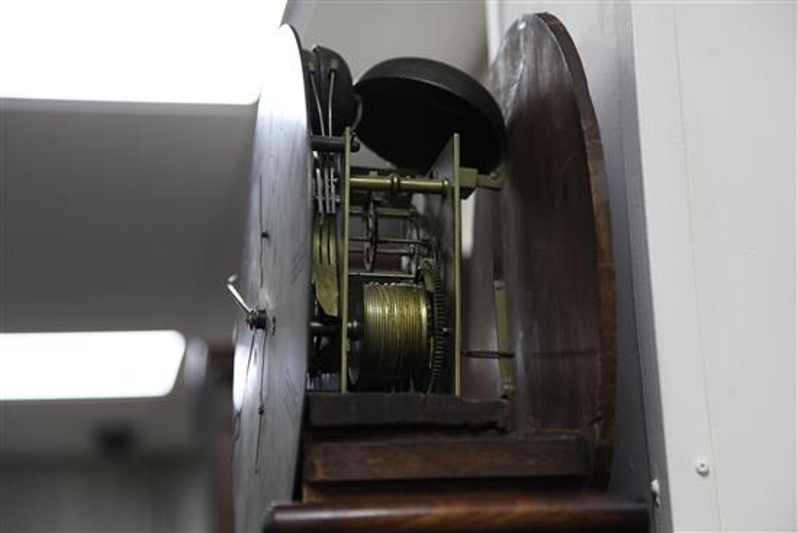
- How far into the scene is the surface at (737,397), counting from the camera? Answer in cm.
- ~92.9 cm
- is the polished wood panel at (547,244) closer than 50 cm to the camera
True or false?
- false
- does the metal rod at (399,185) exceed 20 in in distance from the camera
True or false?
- true
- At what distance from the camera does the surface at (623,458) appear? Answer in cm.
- ~98.7 cm
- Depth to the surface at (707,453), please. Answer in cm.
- ~91.7 cm
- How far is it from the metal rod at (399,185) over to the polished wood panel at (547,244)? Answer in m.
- ~0.108 m
